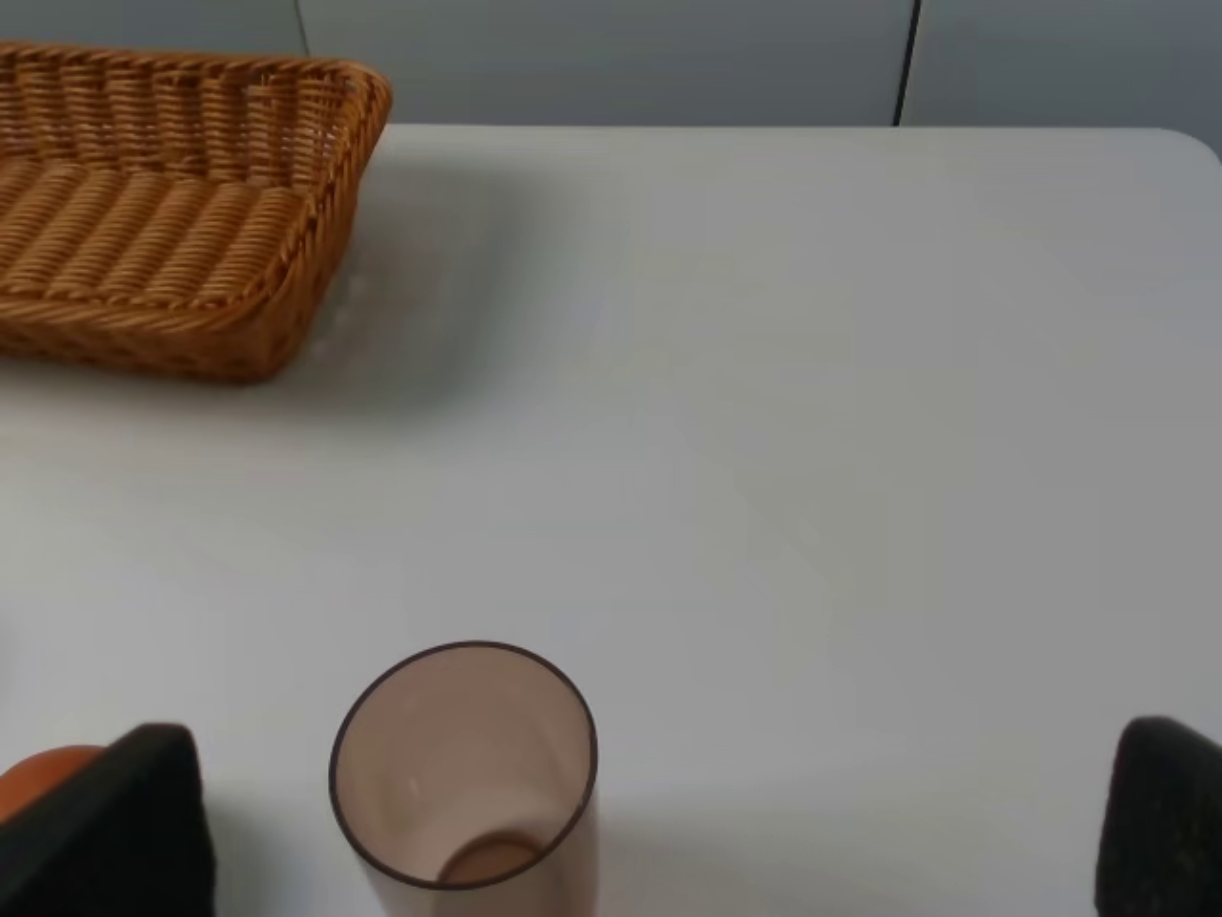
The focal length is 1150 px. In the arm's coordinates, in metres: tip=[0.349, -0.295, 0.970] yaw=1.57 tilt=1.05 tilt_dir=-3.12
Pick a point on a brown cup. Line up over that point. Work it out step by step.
Brown cup: pixel (464, 755)
Going straight down, the gripper lands: below the picture
Offset right in the picture: about -0.058 m
Offset up in the picture: about 0.094 m
Picture right, in the arm's axes = (cos(yaw), sin(yaw)) = (cos(1.57), sin(1.57)) = (0.001, 1.000)
Picture up, in the arm's axes = (-sin(yaw), cos(yaw)) = (-1.000, 0.001)
Move = offset right * picture right + offset up * picture up = -0.058 * (0.001, 1.000) + 0.094 * (-1.000, 0.001) = (-0.094, -0.058) m
New position = tip + move = (0.349, -0.295) + (-0.094, -0.058) = (0.255, -0.353) m
Length of the move = sqrt((-0.094)^2 + (-0.058)^2) = 0.110 m
Lined up already (within 0.02 m)? 0.110 >= 0.02, so no
